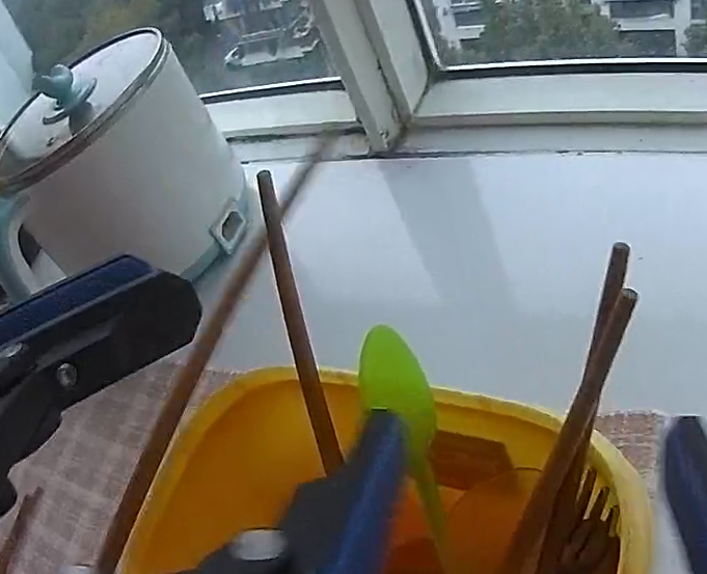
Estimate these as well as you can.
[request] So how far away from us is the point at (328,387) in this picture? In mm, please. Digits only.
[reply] 194
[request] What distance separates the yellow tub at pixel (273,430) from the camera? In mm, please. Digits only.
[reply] 215
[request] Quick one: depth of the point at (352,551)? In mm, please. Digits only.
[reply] 86
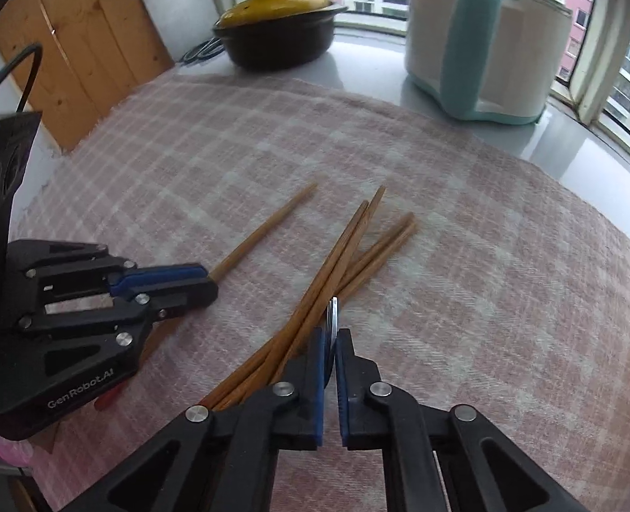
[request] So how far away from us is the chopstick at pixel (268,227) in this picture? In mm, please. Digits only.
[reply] 172
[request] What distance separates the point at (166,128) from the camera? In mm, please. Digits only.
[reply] 258
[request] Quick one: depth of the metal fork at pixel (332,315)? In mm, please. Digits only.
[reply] 118
